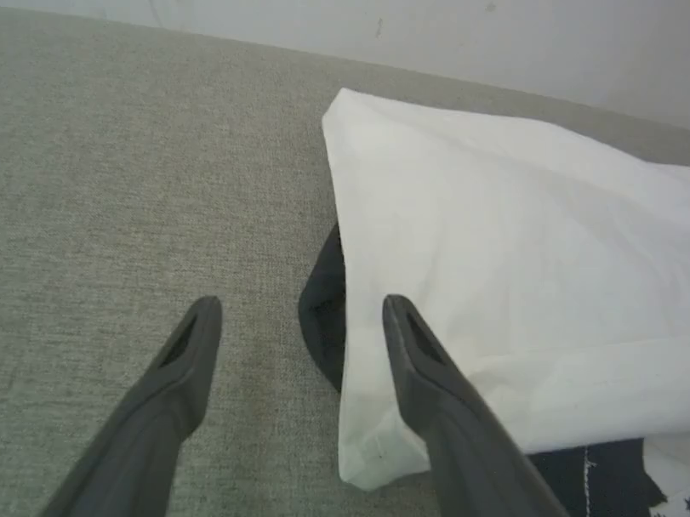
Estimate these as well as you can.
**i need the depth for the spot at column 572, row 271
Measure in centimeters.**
The camera sees the spot at column 572, row 271 at a depth of 17.0 cm.

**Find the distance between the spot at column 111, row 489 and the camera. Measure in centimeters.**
The distance between the lens and the spot at column 111, row 489 is 5.7 cm.

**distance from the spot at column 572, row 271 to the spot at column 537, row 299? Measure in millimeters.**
The spot at column 572, row 271 and the spot at column 537, row 299 sit about 25 mm from each other.

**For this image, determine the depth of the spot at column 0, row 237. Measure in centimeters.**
Relative to the camera, the spot at column 0, row 237 sits at a depth of 15.2 cm.

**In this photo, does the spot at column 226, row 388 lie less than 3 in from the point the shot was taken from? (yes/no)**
no

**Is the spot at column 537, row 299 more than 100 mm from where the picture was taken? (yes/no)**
yes

